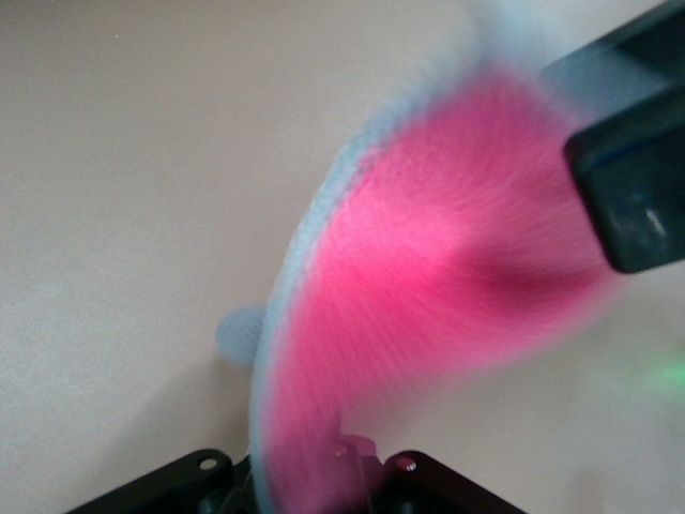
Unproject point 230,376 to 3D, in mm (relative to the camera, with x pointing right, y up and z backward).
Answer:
(-93, -93, -336)

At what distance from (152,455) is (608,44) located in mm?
365

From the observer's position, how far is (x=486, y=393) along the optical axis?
0.446m

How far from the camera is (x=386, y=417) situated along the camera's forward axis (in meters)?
0.387

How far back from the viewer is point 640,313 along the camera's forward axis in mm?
608

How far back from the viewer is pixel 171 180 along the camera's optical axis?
0.354 m

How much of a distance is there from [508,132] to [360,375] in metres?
0.219

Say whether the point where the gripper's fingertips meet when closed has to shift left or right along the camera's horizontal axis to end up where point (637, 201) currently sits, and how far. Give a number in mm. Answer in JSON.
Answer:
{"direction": "right", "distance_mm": 108}

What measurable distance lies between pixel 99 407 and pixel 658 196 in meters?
0.342

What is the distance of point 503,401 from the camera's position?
1.488 ft

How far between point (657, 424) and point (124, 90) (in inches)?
29.42

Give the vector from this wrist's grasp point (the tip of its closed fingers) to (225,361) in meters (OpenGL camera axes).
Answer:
(-0.088, -0.019, -0.172)

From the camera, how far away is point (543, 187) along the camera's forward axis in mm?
264

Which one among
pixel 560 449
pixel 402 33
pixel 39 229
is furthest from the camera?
pixel 402 33

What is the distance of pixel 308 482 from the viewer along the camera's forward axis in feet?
0.377

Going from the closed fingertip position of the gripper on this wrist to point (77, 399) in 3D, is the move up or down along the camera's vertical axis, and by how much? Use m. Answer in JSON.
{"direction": "down", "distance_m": 0.034}

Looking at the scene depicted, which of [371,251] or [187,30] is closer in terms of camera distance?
[371,251]

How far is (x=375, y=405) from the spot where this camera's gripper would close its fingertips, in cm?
23.4

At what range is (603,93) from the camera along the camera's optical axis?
0.185m

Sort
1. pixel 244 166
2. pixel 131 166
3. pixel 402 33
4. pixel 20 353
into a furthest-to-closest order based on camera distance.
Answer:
pixel 402 33 → pixel 244 166 → pixel 131 166 → pixel 20 353

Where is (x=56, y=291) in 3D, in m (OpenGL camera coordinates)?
(-0.210, -0.022, -0.297)

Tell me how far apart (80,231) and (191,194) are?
8.9 cm

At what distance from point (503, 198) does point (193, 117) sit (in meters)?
0.278

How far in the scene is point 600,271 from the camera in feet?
1.034

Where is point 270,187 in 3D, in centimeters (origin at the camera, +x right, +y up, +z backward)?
(-7.2, 7.0, -39.3)

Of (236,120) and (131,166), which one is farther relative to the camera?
(236,120)

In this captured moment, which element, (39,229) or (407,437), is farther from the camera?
(407,437)
